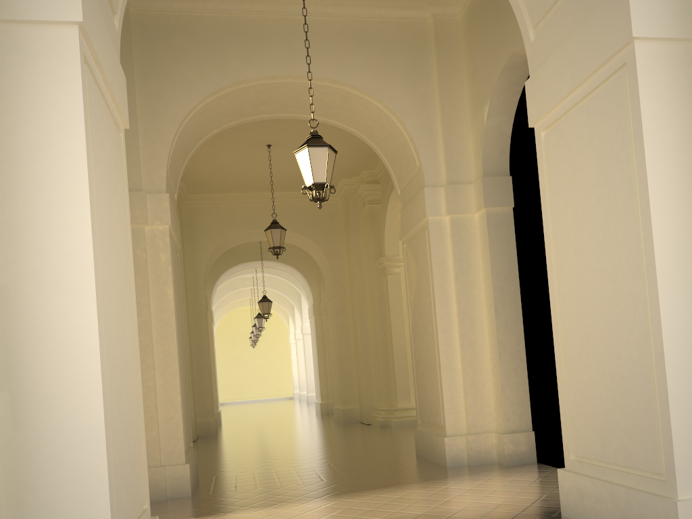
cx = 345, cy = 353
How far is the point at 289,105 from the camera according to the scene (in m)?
9.16

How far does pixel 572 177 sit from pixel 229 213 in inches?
505

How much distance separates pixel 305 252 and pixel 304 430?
8.10 metres

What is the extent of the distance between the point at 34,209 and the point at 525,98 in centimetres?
653

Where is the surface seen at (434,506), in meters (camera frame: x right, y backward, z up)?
(0.91, -6.09, -1.57)

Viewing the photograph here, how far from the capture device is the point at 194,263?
1620cm

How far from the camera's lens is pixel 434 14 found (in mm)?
8514

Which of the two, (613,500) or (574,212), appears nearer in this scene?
(613,500)

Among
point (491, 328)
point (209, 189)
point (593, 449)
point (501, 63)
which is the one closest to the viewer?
point (593, 449)

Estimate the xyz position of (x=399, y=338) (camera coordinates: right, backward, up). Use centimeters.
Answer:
(136, -1495, 38)

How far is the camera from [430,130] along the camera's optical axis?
8558 mm

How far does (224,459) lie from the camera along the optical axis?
11029 millimetres

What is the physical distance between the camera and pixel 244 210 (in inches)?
650

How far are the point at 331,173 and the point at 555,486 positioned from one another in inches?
170

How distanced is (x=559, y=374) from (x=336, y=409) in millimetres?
12583

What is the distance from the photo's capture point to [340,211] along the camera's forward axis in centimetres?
1700

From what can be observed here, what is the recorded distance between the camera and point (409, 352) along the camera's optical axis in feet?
50.3

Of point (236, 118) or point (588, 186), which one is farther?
point (236, 118)

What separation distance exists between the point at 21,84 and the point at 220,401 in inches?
1494

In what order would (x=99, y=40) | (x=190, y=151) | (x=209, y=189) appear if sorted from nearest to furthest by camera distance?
(x=99, y=40), (x=190, y=151), (x=209, y=189)

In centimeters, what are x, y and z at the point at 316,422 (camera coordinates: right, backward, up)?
(-89, -1786, -208)

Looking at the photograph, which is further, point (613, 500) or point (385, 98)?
point (385, 98)

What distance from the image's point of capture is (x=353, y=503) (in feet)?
21.5
